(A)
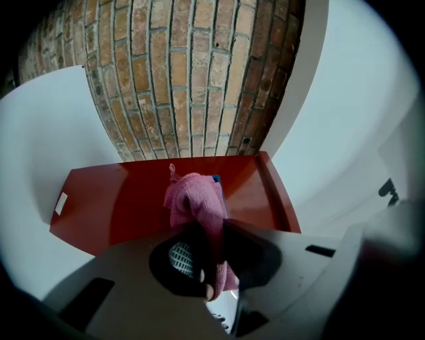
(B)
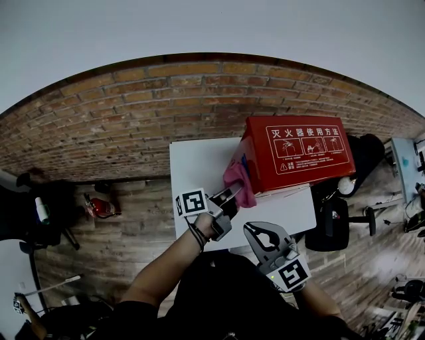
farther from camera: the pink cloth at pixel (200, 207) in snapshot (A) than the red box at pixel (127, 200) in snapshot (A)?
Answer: no
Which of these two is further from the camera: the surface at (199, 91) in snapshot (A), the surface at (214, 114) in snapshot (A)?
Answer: the surface at (214, 114) in snapshot (A)
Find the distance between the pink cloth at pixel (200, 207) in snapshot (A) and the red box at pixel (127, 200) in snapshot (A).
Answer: around 5.1 in
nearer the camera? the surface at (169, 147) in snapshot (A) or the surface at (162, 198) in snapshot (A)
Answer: the surface at (162, 198) in snapshot (A)
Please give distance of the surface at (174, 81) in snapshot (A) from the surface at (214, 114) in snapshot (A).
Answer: around 6.8 in
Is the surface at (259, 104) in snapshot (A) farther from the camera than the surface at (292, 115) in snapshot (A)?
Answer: yes
